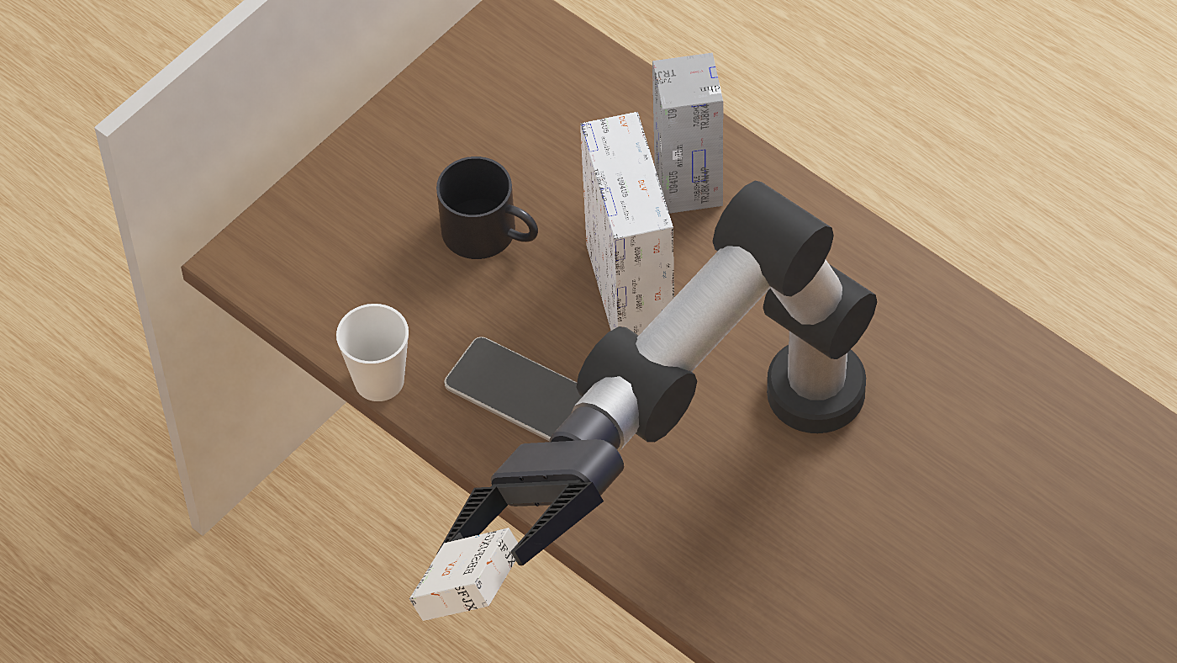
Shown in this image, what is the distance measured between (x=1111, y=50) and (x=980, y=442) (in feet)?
4.18

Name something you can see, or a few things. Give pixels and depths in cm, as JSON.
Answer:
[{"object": "box", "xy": [688, 132], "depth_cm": 374.7}, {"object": "mug", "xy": [479, 209], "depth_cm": 387.2}]

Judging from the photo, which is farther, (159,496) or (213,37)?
(159,496)

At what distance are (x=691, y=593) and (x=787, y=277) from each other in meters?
0.42

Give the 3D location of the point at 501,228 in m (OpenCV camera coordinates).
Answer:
(-0.096, -0.114, 3.810)

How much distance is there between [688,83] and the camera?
3725 millimetres

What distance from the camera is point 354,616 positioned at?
14.224ft

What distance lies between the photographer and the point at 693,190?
12.586 ft

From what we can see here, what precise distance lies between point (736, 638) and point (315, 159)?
783 mm

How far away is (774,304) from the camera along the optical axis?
3568 mm

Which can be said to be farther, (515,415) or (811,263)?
(515,415)

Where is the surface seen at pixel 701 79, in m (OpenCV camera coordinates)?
(0.123, -0.273, 3.728)

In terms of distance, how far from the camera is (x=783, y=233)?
3.33 meters

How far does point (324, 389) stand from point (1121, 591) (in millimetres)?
1264

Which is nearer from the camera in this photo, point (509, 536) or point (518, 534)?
point (509, 536)

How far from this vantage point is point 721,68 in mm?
4811

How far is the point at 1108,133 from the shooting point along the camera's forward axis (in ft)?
15.51

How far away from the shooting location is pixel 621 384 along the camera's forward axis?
131.79 inches
